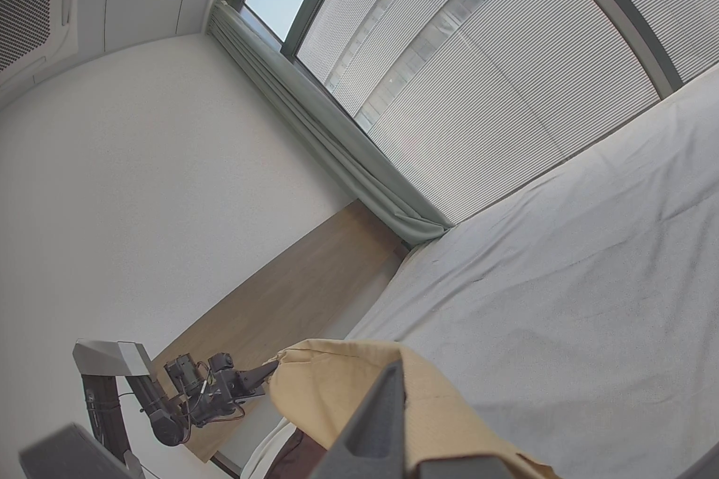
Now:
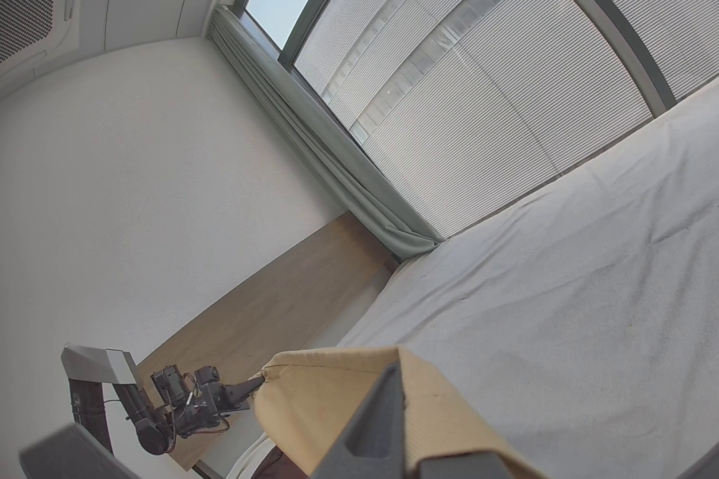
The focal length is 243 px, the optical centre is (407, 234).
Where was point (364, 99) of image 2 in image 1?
[367, 88]
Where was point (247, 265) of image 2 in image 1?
[259, 256]
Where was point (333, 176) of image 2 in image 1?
[340, 166]
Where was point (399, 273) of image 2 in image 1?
[409, 260]
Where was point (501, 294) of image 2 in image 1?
[515, 275]
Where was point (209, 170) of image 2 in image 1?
[216, 165]
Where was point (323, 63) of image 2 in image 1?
[325, 53]
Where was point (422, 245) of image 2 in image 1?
[431, 231]
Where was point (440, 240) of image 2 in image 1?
[450, 225]
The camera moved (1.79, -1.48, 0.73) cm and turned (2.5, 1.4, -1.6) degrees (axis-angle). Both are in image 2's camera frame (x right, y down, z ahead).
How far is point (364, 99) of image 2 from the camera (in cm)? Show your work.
Match in image 1: (367, 88)
Lens distortion: too large to triangulate
Depth ≈ 129.9 cm
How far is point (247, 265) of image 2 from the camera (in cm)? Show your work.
Match in image 1: (259, 256)
Lens distortion: too large to triangulate
Depth ≈ 99.8 cm
